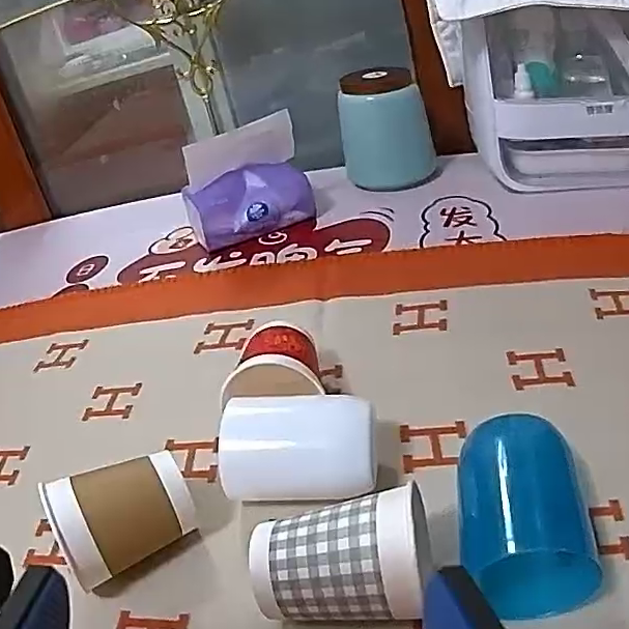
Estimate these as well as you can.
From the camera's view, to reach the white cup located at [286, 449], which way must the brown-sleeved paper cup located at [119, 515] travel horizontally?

Right.

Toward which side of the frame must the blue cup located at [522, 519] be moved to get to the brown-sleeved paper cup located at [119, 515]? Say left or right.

Left.

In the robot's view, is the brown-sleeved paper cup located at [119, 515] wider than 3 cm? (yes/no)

Yes.

